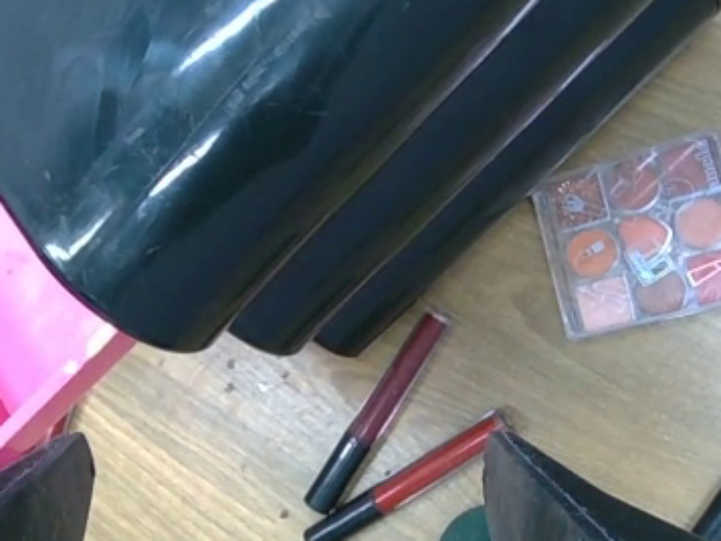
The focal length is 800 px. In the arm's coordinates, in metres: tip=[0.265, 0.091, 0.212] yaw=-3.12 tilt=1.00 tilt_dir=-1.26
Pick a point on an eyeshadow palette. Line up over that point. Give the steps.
Eyeshadow palette: at (645, 231)
Spot straight below the gripper: (500, 420)
Error right in the picture: about 0.060 m
Error up in the picture: about 0.072 m
Picture right, in the arm's axes = (cos(yaw), sin(yaw)) = (cos(-3.12), sin(-3.12)) = (-1.000, -0.022)
Picture up, in the arm's axes = (-sin(yaw), cos(yaw)) = (0.022, -1.000)
Move = error right * picture right + error up * picture up = 0.060 * (-1.000, -0.022) + 0.072 * (0.022, -1.000) = (-0.058, -0.073) m
Goal = tip + move = (0.265, 0.091) + (-0.058, -0.073) = (0.207, 0.018) m
Length of the move = sqrt((-0.058)^2 + (-0.073)^2) = 0.093 m
Lined up before the move (within 0.02 m)? 0.093 >= 0.02, so no
